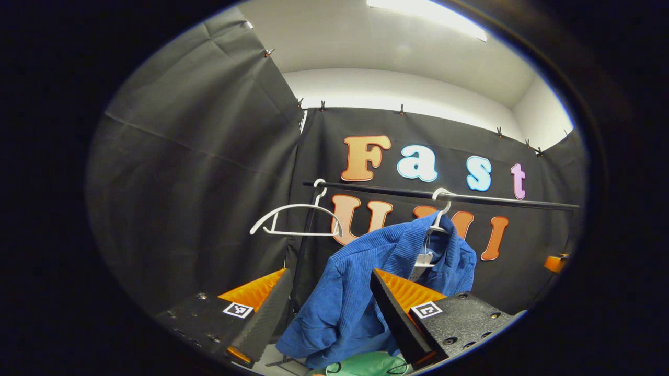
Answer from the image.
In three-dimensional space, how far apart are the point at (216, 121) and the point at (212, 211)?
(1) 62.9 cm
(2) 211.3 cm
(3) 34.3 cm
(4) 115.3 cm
3

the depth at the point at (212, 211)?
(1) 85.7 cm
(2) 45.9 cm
2

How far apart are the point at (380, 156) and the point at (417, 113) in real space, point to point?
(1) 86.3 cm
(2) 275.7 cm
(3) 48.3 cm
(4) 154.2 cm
3

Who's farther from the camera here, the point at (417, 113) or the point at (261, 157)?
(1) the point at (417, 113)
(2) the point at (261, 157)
1

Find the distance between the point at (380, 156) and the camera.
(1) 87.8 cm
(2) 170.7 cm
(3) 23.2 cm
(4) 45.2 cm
1

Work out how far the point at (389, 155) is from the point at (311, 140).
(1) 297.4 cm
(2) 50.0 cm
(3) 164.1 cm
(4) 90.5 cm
2

